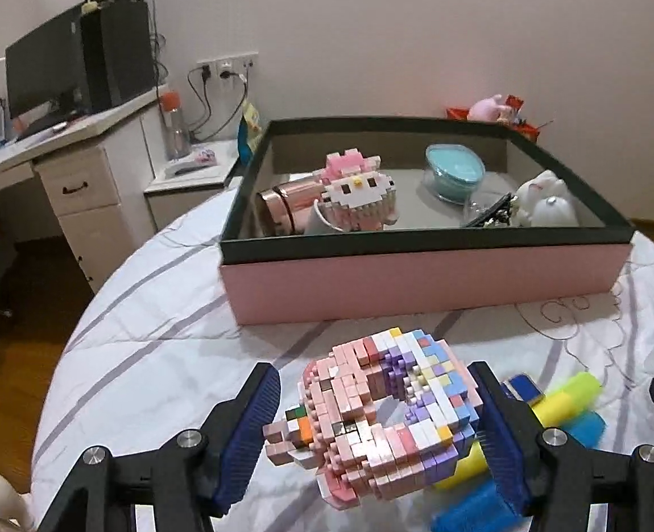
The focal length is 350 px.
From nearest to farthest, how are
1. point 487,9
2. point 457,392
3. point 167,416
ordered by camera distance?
1. point 457,392
2. point 167,416
3. point 487,9

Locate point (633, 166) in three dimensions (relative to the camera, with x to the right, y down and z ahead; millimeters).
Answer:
(1659, -579, 1315)

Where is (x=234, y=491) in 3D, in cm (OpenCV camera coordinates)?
(-2.4, 5.3, 6.9)

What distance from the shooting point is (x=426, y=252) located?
0.181 meters

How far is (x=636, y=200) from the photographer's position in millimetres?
1443

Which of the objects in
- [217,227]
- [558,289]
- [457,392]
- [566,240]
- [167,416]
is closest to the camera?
[457,392]

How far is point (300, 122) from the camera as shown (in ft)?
1.159

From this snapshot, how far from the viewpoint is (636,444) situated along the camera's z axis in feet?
0.373

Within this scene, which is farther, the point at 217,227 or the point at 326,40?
the point at 326,40

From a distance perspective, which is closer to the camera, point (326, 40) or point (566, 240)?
point (566, 240)

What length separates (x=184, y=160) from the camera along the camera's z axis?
1145 millimetres

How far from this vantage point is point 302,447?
0.090 metres

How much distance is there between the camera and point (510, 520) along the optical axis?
0.098 meters

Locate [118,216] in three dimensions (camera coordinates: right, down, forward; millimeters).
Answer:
(-640, -152, 924)

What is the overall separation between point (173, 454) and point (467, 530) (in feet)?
0.359

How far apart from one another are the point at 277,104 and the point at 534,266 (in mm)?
1265

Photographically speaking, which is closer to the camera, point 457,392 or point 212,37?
point 457,392

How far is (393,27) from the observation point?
3.442 feet

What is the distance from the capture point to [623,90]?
1.075m

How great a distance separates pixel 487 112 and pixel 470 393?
128.3 centimetres

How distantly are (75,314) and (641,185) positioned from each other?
2.962 metres

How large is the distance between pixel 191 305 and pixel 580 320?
0.262 meters

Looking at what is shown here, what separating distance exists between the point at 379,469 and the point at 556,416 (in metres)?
0.107
